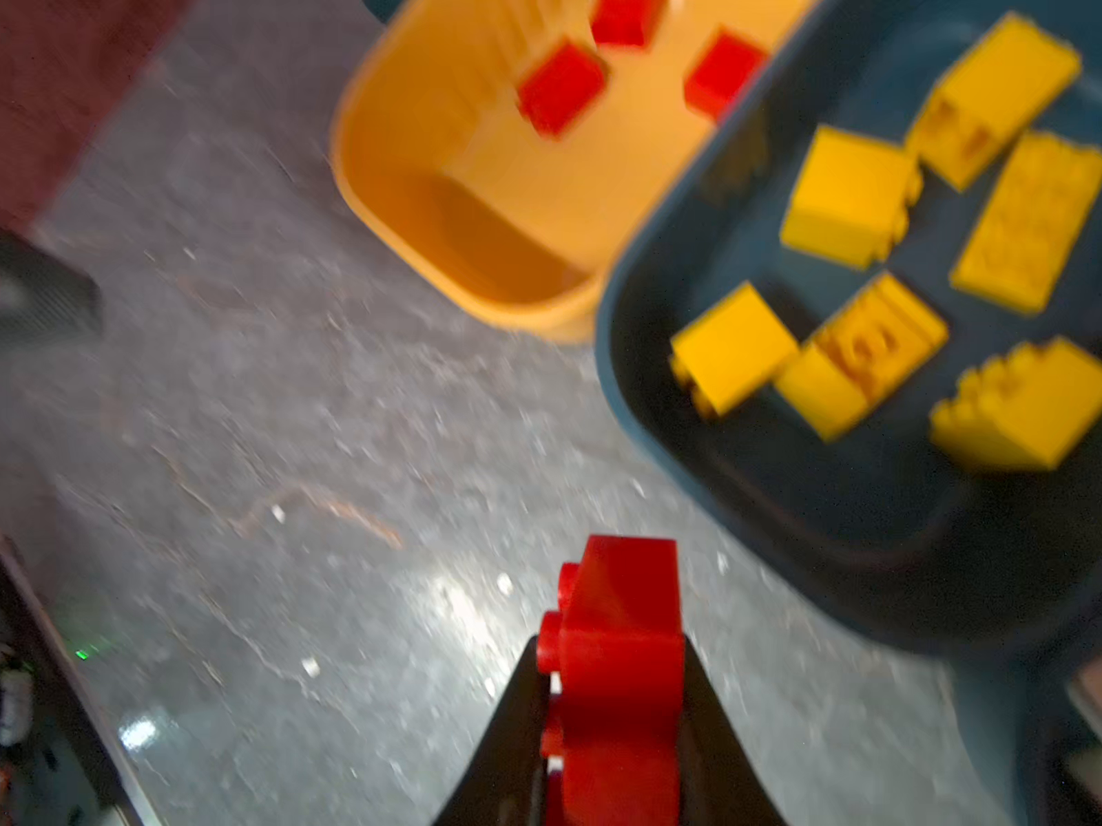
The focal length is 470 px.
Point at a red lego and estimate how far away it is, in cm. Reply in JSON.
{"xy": [558, 90], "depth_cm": 24.9}
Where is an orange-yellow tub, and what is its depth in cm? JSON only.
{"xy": [512, 213], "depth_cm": 25.9}
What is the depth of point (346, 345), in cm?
27.6
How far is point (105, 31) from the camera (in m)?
0.376
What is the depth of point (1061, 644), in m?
0.123
